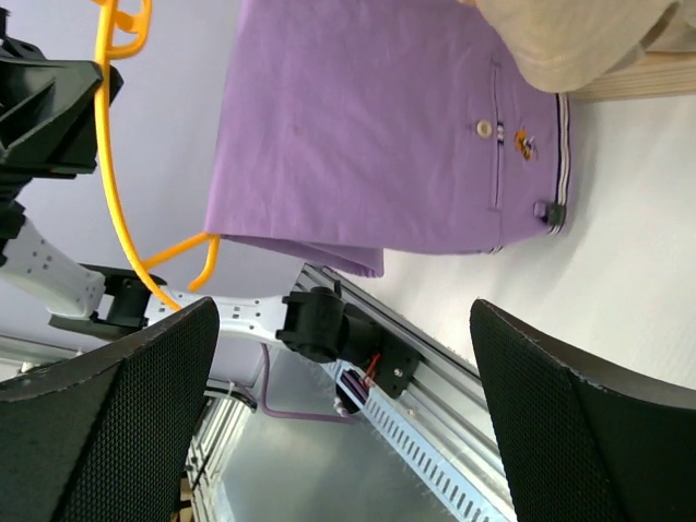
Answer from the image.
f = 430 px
Depth ordering question: the point at 427,52 in front of the point at 450,366 relative to the camera?
Options: Yes | No
Yes
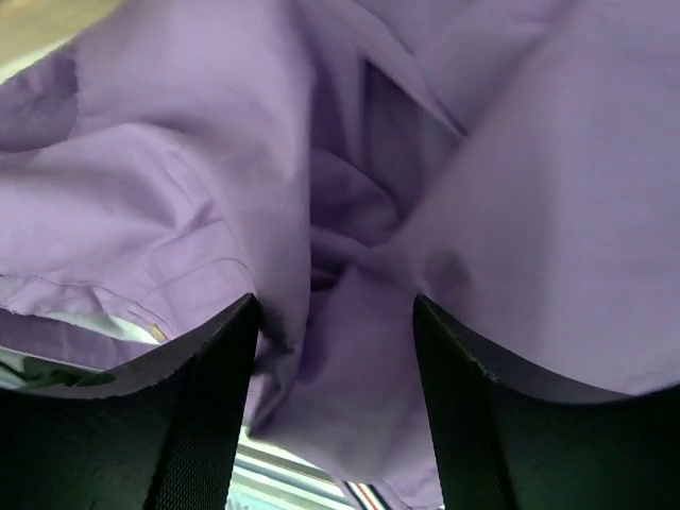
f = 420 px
Depth ordering question: the point at 381,322 in front of the point at 210,390 relative to the camera?
Options: Yes | No
No
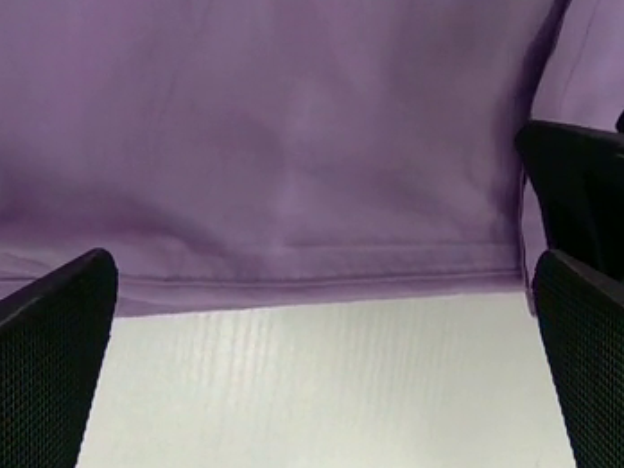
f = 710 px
Depth ordering question: the point at 497,20 in front of the point at 69,103 relative to the camera?
Options: No | Yes
No
